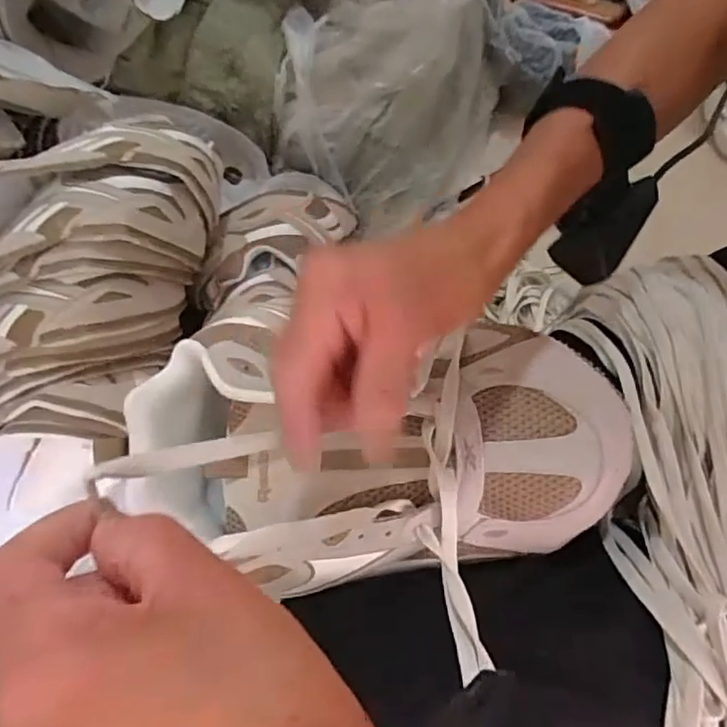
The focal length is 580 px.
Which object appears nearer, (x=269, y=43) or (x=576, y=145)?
(x=576, y=145)

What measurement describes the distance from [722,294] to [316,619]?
29.5 cm

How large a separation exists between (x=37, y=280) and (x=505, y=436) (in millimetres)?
435

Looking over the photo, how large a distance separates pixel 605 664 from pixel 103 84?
77.2cm

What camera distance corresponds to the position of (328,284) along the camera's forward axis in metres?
0.211

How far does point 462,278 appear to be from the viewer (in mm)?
221

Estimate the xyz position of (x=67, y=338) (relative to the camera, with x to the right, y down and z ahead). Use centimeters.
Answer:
(-25.5, -2.3, 52.4)

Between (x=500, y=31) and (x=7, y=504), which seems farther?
(x=500, y=31)

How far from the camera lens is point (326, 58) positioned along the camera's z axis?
652 millimetres

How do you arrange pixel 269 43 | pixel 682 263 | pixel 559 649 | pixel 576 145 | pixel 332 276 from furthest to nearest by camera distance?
pixel 269 43 → pixel 682 263 → pixel 559 649 → pixel 576 145 → pixel 332 276

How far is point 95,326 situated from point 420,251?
0.397 metres

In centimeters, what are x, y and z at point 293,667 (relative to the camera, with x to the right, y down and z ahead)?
(-1.6, 7.2, 14.4)

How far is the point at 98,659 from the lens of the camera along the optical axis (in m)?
0.130

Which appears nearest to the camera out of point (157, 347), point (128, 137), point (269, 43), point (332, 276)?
point (332, 276)

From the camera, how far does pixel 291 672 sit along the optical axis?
0.143 meters

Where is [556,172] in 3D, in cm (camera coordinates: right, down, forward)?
(8.5, -8.4, 24.6)

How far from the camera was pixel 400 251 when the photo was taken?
224 mm

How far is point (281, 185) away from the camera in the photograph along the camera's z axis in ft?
2.375

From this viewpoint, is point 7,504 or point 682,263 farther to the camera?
point 7,504

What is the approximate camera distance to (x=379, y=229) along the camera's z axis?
0.767m

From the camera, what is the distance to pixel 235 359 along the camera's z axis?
30.1 centimetres

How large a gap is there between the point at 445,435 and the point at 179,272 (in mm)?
381

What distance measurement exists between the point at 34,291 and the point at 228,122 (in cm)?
31.0
